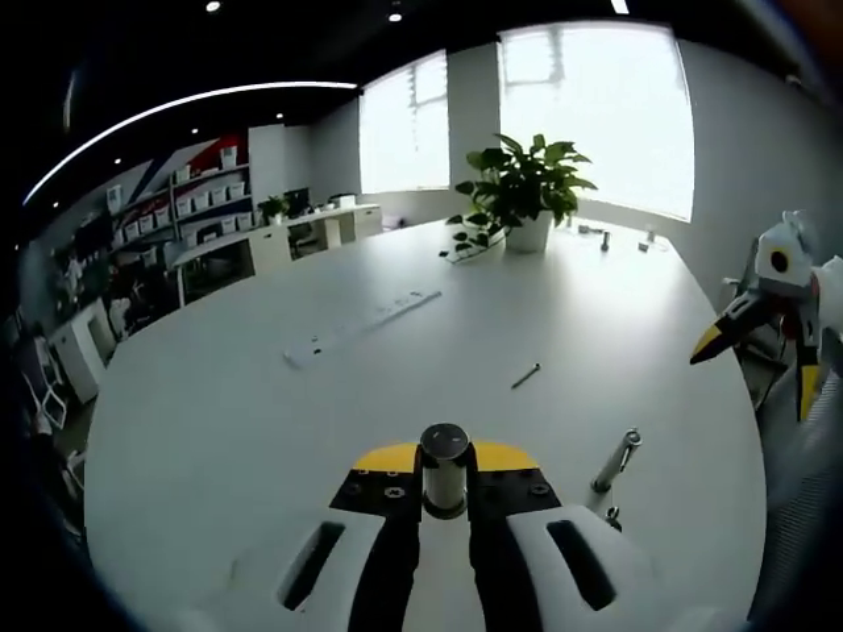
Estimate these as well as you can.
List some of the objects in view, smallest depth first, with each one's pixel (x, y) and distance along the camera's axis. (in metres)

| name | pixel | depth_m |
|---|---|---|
| green potted plant | [516, 195] | 0.678 |
| green potted plant | [274, 210] | 2.518 |
| white storage bin | [228, 156] | 3.100 |
| white storage bin | [219, 195] | 3.234 |
| white storage bin | [245, 221] | 3.756 |

